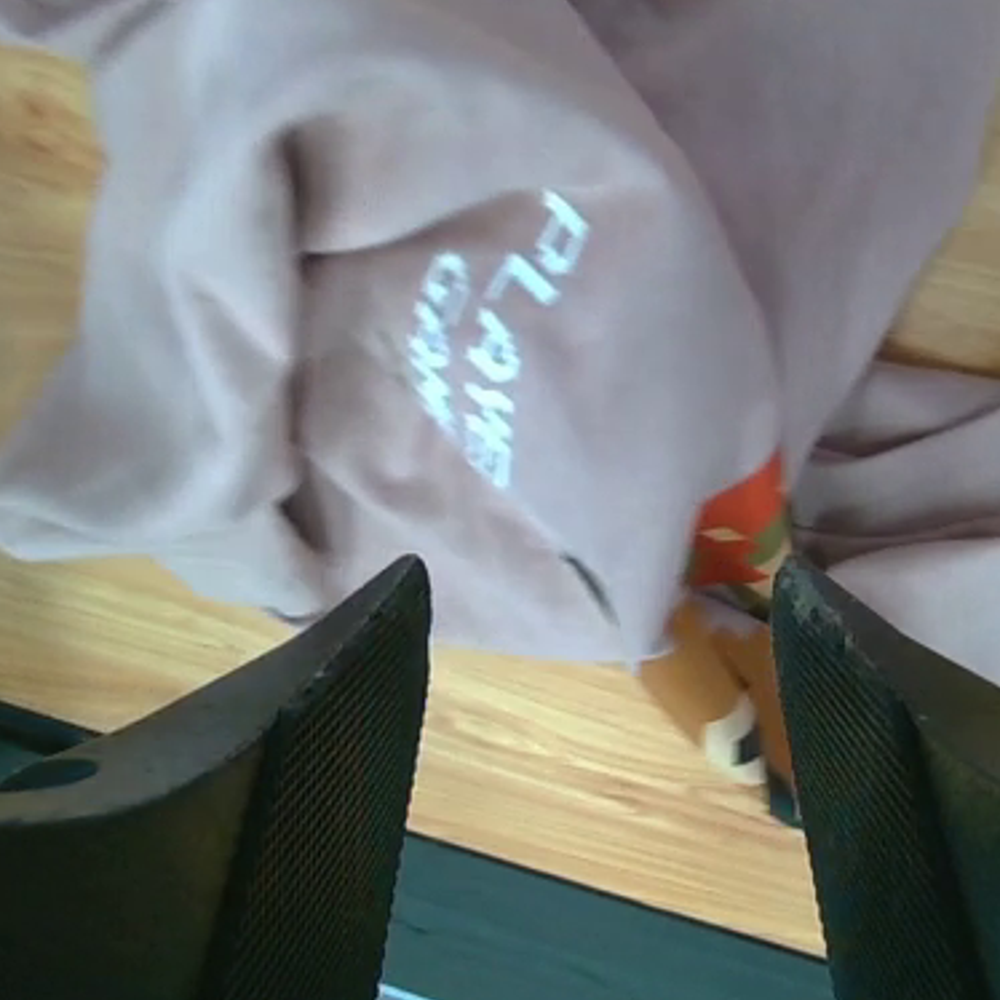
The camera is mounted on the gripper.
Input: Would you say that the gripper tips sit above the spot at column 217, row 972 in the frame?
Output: Yes.
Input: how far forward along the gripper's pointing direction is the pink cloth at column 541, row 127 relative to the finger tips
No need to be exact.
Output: About 6 centimetres, forward only.
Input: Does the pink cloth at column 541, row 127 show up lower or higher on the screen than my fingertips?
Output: In the 2D image, the pink cloth at column 541, row 127 appears higher than the fingertips.
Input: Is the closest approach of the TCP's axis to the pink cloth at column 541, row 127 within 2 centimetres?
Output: No
